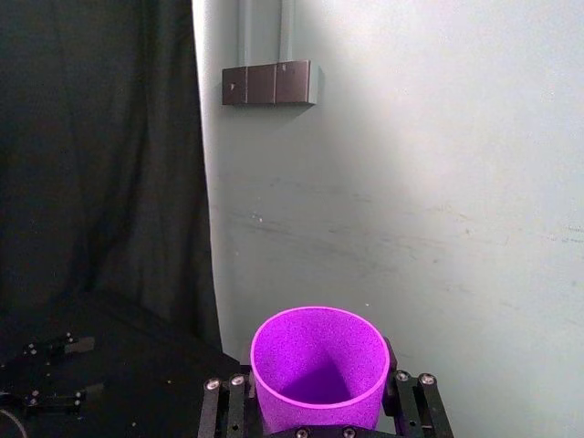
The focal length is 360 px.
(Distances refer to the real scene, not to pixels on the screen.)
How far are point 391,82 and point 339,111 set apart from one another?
0.401 ft

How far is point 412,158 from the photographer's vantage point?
27.18 inches

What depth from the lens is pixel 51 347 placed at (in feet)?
1.488

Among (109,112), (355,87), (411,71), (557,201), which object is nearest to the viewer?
(557,201)

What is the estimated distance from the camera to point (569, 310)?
0.581 meters

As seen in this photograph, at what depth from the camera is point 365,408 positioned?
11.3cm

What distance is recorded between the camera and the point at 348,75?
0.741 meters

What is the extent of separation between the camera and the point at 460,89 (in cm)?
62.4

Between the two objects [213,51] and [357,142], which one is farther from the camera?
[213,51]

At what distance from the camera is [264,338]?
14.5cm

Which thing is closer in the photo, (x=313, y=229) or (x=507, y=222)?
(x=507, y=222)

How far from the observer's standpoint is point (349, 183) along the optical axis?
0.779 meters

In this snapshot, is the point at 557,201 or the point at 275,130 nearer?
the point at 557,201

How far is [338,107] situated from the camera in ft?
2.508

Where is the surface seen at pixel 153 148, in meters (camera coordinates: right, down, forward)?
(-0.350, -0.181, 0.911)

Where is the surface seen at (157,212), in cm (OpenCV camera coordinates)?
(-35.2, -1.9, 94.3)

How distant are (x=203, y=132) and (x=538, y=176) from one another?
80.7 cm

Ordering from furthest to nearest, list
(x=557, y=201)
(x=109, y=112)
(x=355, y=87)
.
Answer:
(x=109, y=112)
(x=355, y=87)
(x=557, y=201)

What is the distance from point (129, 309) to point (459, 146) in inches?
29.82

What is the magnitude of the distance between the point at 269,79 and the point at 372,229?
0.405m

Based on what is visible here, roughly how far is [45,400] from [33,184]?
525 mm

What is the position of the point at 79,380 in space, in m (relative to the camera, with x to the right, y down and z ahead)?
(-0.341, 0.261, 0.574)

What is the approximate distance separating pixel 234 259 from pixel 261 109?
42.4 centimetres
